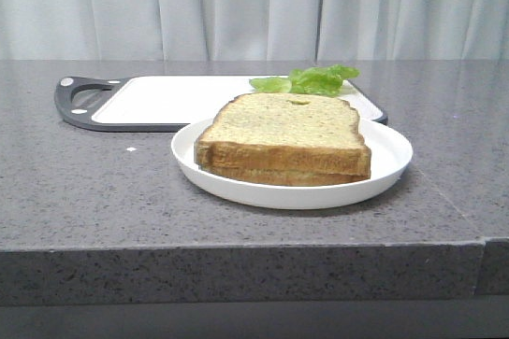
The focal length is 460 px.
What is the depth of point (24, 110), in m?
0.892
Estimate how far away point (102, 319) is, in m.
0.303
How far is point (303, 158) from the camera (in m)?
0.295
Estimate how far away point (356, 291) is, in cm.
27.6
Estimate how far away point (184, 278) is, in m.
0.269
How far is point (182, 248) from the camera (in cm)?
26.2
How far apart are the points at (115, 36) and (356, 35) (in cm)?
43.9
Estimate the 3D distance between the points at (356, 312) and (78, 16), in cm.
74.2
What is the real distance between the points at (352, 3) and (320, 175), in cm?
62.9
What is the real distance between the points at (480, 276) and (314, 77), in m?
0.340
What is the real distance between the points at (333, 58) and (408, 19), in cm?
14.4
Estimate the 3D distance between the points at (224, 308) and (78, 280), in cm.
9.4
